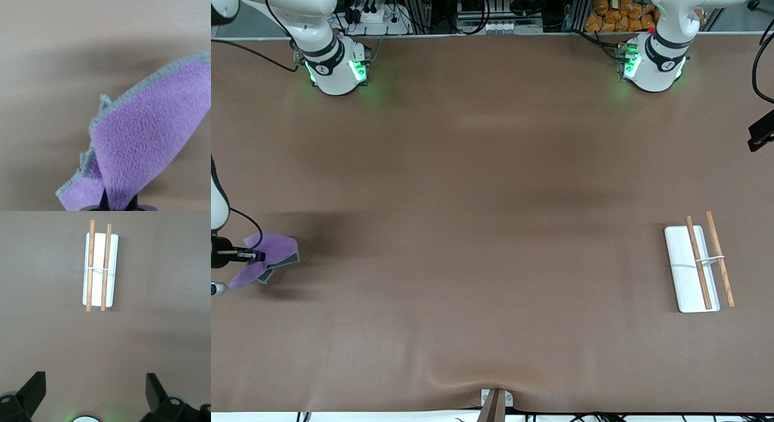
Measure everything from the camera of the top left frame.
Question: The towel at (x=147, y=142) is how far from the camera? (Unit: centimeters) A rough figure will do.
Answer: 13 cm

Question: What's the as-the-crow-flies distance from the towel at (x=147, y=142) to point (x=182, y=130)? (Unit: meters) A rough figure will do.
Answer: 0.02 m

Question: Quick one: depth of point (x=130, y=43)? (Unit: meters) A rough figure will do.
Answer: 0.21 m

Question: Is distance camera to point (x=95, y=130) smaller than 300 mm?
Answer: yep

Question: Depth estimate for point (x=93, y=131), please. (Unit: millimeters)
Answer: 137 mm

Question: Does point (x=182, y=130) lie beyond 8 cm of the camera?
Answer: yep

